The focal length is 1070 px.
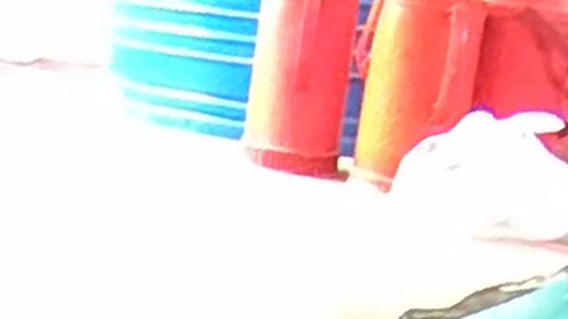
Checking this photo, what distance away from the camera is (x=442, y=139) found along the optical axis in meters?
1.450

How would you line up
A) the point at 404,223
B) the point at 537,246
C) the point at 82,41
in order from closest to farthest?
the point at 537,246 → the point at 404,223 → the point at 82,41

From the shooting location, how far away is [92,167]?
1.687 meters

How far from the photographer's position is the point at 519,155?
1.310 metres

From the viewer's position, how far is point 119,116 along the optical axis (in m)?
2.114

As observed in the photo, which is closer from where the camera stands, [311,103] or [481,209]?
[481,209]

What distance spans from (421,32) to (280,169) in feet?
1.069

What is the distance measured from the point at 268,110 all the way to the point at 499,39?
1.256ft

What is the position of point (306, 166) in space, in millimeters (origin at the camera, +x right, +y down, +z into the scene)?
(35, 11, 1667)

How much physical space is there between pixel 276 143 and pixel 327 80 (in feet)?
0.423

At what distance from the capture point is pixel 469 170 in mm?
1373

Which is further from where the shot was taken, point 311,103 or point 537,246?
point 311,103

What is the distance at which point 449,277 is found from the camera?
1.368m

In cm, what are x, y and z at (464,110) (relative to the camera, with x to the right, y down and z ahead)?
(24.9, -6.7, 149.4)

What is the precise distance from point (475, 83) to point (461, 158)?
0.246m

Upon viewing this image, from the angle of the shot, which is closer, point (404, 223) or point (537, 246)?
point (537, 246)

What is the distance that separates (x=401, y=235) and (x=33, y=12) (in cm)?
154.9

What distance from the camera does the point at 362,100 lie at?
1.685m

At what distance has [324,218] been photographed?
150.6cm

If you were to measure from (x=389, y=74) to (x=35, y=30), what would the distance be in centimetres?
137.4

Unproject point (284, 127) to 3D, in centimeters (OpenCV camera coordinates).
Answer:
(0.0, -5.0, 167.6)

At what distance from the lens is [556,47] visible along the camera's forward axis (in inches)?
61.58

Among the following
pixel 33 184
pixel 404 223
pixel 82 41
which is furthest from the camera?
pixel 82 41
